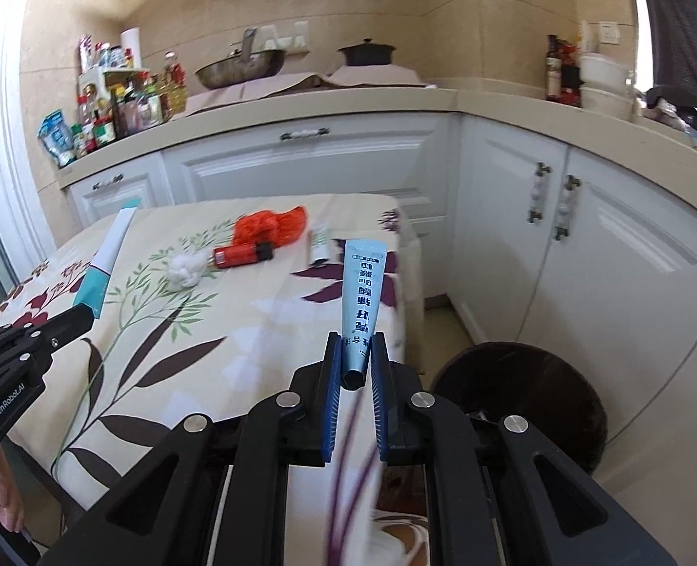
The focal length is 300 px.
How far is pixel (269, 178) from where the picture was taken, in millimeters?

Roughly 732 millimeters.

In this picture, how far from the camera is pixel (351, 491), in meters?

Roughly 0.138 meters.

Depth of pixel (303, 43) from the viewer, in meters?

Roughly 0.895 meters.

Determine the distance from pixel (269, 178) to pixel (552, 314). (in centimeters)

Roughly 73.4 centimeters.

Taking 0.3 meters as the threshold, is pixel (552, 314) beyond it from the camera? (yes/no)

Yes.

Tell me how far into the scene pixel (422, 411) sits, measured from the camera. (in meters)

Roughly 0.074 meters.

